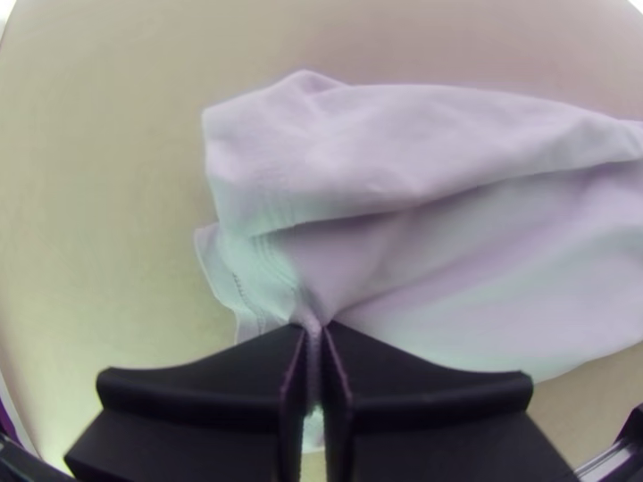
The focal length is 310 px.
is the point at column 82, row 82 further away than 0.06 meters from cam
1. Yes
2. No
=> 1.
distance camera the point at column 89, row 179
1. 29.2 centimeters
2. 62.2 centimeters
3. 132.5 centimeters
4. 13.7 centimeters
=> 4.
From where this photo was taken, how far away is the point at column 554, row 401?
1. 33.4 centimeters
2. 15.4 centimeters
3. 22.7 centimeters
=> 2.
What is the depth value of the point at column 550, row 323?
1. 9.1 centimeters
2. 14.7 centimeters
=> 2.
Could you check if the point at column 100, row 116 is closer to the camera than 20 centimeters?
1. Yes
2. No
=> 1.
